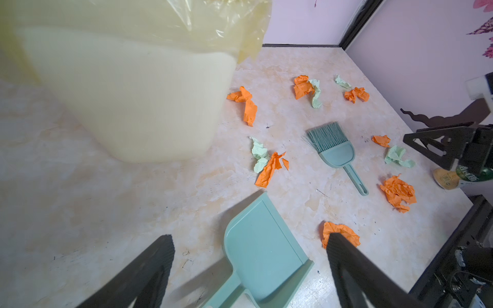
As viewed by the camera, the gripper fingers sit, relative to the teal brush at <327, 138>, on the left.
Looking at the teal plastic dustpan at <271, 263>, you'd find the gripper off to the left in this shot.
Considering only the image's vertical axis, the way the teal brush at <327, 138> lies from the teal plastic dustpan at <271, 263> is up.
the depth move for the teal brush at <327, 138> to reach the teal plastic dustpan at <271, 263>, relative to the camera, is closer
